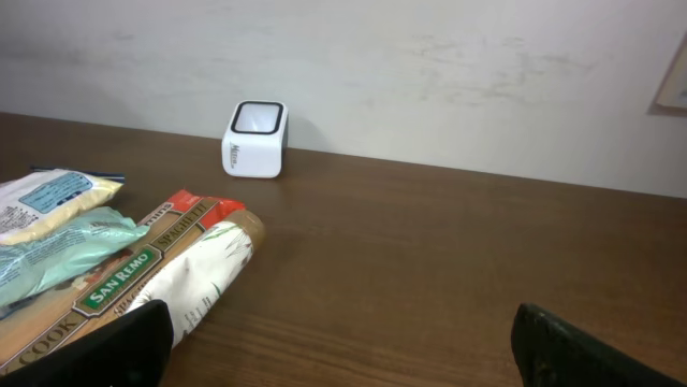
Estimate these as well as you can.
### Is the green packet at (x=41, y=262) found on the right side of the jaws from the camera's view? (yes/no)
No.

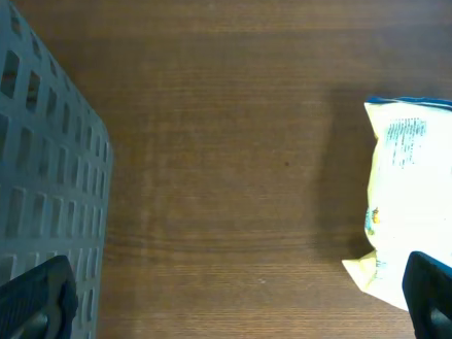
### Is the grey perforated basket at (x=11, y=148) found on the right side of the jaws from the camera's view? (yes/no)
No.

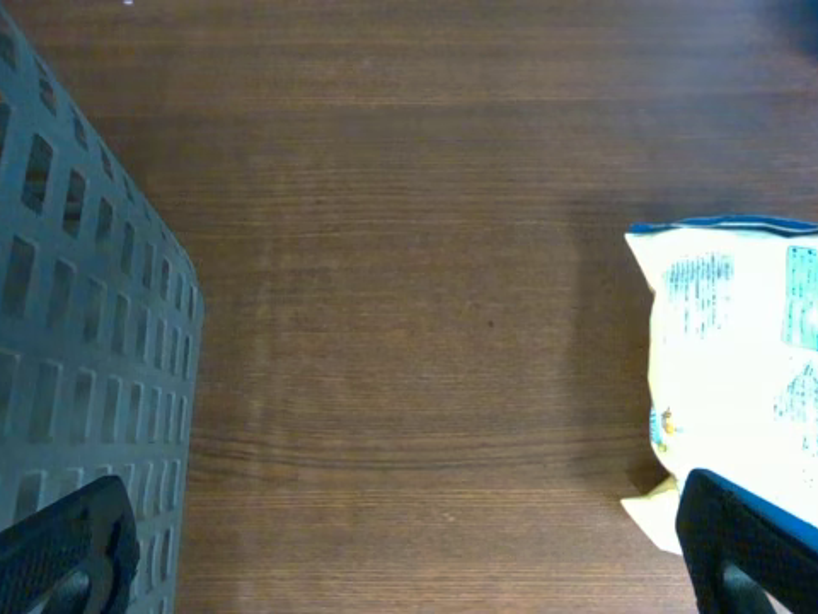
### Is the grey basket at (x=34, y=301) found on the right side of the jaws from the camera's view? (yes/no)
No.

